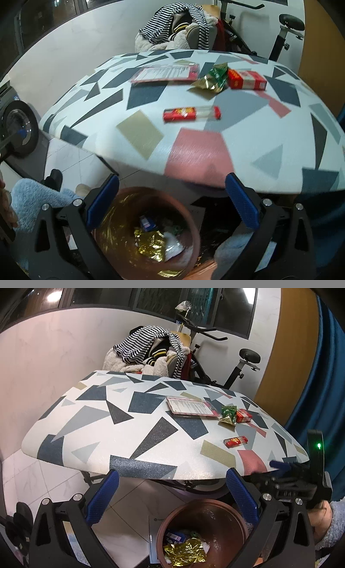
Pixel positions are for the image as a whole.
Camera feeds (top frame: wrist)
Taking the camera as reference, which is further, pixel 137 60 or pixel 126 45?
pixel 126 45

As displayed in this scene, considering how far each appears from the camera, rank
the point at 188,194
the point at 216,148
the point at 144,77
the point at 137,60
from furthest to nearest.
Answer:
1. the point at 188,194
2. the point at 137,60
3. the point at 144,77
4. the point at 216,148

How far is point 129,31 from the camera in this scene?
84.4 cm

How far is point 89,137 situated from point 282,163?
0.297 m

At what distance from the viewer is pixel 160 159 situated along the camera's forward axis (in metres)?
0.159

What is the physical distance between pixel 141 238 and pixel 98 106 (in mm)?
420

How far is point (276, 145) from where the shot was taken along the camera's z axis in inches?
5.51

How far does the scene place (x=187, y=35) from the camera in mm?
577

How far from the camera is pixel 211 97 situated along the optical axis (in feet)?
0.730

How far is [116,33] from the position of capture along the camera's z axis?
0.805 meters

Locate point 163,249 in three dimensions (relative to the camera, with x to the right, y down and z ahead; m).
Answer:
(-0.027, 0.345, 0.301)

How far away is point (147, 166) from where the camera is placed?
160 millimetres

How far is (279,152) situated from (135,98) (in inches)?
10.49

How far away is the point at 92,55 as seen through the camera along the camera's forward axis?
2.718 feet

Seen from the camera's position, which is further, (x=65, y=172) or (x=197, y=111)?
(x=65, y=172)

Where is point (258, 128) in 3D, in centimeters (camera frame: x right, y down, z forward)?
(12.4, -1.4, 16.4)

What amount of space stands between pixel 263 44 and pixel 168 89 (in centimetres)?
125.5
